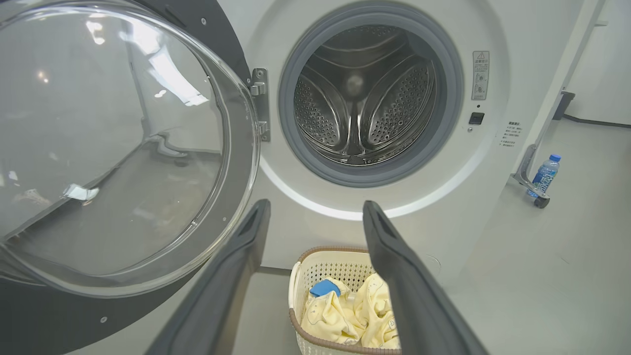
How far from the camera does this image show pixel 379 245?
3.23 inches

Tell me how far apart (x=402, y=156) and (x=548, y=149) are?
1.839 m

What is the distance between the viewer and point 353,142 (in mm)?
520

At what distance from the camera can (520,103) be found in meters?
0.391

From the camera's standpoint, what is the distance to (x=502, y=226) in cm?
88.8

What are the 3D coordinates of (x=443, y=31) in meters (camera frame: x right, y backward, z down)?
(0.199, -0.368, -0.216)

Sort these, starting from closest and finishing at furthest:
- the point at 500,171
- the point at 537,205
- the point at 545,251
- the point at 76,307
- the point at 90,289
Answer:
the point at 90,289 → the point at 76,307 → the point at 500,171 → the point at 545,251 → the point at 537,205

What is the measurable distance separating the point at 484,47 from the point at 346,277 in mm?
542

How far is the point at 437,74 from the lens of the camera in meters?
0.407

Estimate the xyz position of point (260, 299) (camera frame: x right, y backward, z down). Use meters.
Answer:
(-0.130, -0.588, 0.312)

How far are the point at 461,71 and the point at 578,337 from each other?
27.06 inches

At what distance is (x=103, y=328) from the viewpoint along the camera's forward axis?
0.885ft

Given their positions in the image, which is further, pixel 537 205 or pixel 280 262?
pixel 537 205

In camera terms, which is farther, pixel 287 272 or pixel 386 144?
pixel 287 272

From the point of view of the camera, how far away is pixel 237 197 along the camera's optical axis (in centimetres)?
33.8

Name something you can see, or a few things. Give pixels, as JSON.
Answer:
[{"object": "door", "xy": [114, 147]}]

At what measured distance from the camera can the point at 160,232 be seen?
315 mm

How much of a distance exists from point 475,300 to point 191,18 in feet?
2.702
